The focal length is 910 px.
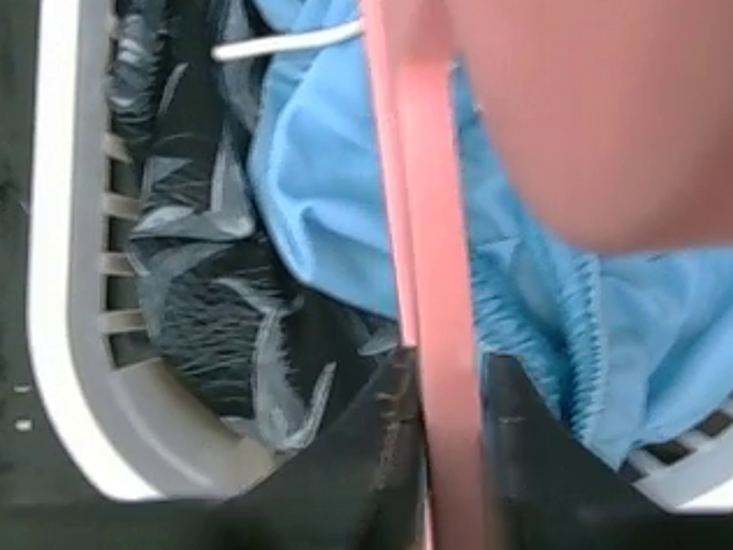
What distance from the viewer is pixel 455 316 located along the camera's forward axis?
0.110m

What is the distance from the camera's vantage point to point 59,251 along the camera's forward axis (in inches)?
12.22

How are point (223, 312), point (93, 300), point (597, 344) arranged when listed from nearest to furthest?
1. point (597, 344)
2. point (93, 300)
3. point (223, 312)

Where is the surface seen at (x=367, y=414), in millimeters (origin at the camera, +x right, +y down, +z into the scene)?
(0, 17, 112)

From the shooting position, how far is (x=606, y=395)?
32.7 centimetres

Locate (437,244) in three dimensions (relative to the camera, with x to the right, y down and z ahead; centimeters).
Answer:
(0.9, -0.4, 11.0)

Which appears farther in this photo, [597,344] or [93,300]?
[93,300]

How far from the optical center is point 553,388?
0.323 metres

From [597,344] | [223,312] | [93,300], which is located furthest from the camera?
[223,312]

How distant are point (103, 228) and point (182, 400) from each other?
8.1cm

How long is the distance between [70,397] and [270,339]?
7.9 cm

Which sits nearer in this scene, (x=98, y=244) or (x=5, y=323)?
(x=98, y=244)

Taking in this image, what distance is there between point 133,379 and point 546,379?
0.505ft

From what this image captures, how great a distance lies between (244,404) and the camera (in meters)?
0.380

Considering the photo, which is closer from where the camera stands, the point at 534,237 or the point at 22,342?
the point at 534,237

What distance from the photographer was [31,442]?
0.471 metres

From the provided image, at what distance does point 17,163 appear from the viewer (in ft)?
1.542

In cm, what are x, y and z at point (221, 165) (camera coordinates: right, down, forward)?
(-5.2, -4.0, 34.2)

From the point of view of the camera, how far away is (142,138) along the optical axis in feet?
1.139

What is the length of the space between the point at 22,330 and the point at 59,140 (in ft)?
0.618

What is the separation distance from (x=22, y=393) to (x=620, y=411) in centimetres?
29.8

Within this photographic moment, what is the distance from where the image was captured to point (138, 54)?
1.114ft

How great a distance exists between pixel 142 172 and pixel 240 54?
0.191 feet
